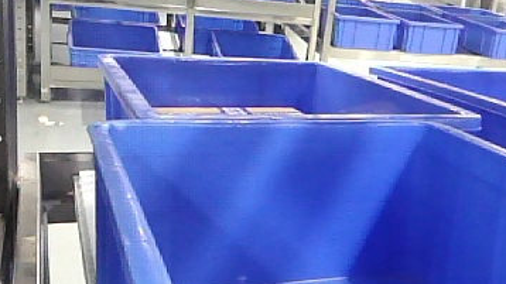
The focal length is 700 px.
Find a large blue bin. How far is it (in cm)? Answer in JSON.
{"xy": [245, 89], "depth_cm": 106.6}
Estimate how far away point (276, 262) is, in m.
0.646
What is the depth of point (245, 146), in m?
0.604
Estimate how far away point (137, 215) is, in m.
0.364
